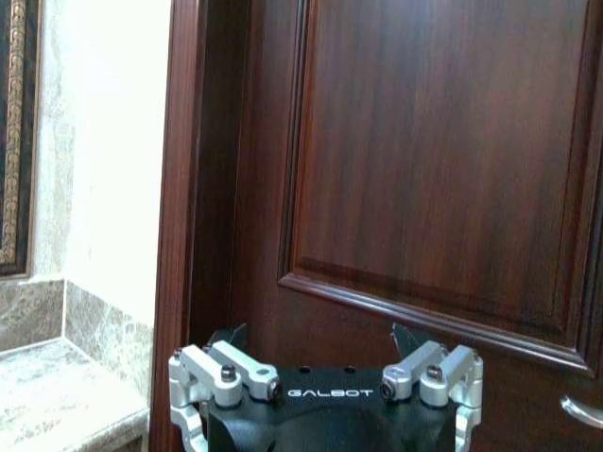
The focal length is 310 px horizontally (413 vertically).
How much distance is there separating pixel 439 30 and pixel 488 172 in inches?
6.39

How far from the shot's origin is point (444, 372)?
0.140 m

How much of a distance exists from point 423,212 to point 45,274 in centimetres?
83.2

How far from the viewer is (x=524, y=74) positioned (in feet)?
1.228

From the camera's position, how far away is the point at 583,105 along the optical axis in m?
0.345

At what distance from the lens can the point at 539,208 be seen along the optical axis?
0.363 meters

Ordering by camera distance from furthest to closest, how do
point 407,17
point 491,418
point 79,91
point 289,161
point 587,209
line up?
point 79,91 → point 289,161 → point 407,17 → point 491,418 → point 587,209

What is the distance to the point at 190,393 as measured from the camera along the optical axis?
0.152 m

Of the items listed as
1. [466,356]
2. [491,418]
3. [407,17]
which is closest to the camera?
[466,356]

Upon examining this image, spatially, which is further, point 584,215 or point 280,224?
point 280,224

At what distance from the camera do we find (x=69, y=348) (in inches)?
27.92

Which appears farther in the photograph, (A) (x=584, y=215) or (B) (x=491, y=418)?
(B) (x=491, y=418)

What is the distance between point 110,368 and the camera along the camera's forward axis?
635 mm

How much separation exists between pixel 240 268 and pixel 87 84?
532 millimetres

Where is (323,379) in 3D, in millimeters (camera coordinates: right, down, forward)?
(10, 53, 141)

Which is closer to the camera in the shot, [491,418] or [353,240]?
[491,418]

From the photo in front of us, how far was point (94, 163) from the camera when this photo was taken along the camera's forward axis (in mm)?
715

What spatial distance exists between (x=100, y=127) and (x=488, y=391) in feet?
2.745

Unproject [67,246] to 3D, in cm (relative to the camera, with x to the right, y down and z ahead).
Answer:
(-57.2, 3.7, 75.4)

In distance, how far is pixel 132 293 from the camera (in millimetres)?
618

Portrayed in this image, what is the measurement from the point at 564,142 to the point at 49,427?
793 mm

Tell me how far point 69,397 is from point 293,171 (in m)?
0.517

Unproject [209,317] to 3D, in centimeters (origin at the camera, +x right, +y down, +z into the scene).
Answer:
(-17.3, 12.8, 57.8)
